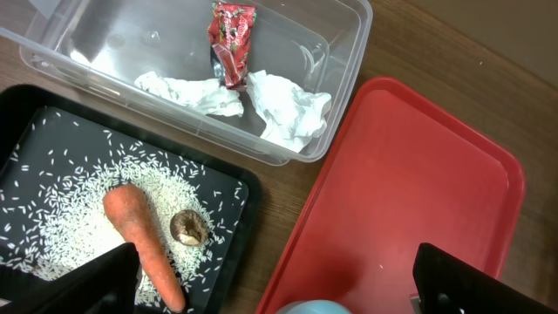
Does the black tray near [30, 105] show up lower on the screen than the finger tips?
no
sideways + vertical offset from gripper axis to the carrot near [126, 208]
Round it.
15 centimeters to the left / 10 centimeters down
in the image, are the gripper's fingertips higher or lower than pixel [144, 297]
higher
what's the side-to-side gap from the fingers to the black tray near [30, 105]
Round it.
26 centimeters to the left
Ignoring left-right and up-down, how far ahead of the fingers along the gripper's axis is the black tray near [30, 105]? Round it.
22 centimeters
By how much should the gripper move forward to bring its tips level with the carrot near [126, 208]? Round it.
16 centimeters
